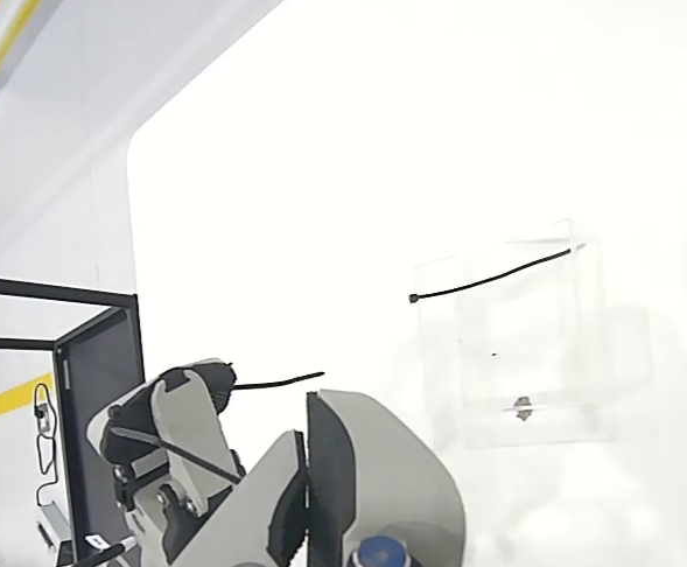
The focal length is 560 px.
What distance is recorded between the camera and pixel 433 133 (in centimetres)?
40.2

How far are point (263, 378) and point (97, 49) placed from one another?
7.093 feet

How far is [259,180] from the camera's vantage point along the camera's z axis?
51.3cm

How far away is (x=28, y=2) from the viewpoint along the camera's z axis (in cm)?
261.5

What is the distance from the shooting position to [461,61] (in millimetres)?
396

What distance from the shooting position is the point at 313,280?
455mm

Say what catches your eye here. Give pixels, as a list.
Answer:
- clear square sheet [530, 365]

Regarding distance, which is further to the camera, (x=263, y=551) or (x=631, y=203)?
(x=631, y=203)

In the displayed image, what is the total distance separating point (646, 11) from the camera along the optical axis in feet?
1.066

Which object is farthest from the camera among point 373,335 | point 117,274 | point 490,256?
point 117,274

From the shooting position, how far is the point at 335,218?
1.474ft

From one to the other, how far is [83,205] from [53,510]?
118.1 centimetres

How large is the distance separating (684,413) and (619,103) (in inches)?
6.78

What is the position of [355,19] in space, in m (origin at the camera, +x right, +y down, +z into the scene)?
(0.007, -0.201, 0.464)

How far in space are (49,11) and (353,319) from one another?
108.72 inches

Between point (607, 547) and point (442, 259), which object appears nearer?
point (607, 547)

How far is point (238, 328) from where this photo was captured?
506 mm

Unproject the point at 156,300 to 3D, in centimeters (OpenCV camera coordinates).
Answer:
(-20.4, 1.9, 60.2)
